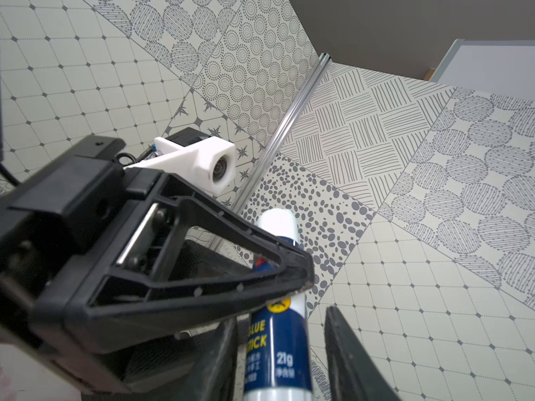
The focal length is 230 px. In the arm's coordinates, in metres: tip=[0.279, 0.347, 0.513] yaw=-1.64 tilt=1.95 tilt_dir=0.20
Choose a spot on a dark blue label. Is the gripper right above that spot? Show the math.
Dark blue label: at (279, 345)
Going straight down, the gripper lands at: (280, 320)
Gap right in the picture ≈ 0.000 m
Gap up in the picture ≈ -0.013 m
Picture right, in the arm's axes = (cos(yaw), sin(yaw)) = (cos(-1.64), sin(-1.64)) = (-0.069, -0.998)
Picture up, in the arm's axes = (-sin(yaw), cos(yaw)) = (0.998, -0.069)
Move = gap right × picture right + gap up × picture up = 0.000 × (-0.069, -0.998) + (-0.013) × (0.998, -0.069) = (-0.013, 0.001) m
Target = tip + move = (0.279, 0.347) + (-0.013, 0.001) = (0.266, 0.348) m
Length of the move = √((-0.013)² + 0.001²) = 0.013 m
Lined up (within 0.02 m)? 0.013 < 0.02, so yes
